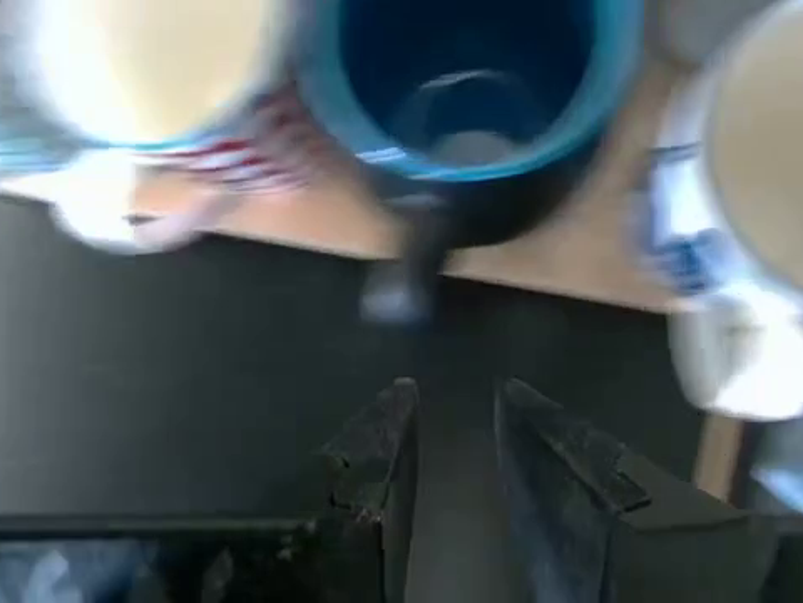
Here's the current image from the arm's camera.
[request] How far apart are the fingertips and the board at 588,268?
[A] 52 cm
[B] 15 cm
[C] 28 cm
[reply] [B] 15 cm
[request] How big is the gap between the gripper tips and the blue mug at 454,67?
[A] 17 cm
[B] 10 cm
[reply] [A] 17 cm
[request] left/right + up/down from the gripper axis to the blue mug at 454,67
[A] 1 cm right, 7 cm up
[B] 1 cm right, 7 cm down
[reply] [A] 1 cm right, 7 cm up
